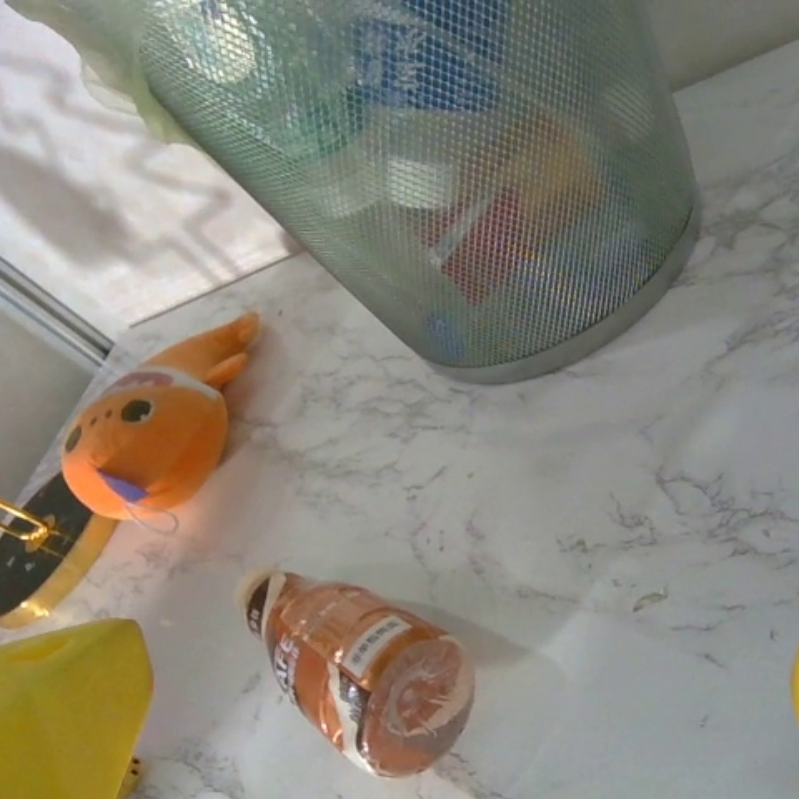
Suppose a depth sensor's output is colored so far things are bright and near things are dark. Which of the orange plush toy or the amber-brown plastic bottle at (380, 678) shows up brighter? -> the orange plush toy
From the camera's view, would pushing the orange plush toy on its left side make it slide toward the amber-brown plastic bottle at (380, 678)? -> yes
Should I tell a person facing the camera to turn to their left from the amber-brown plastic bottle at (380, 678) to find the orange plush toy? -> no
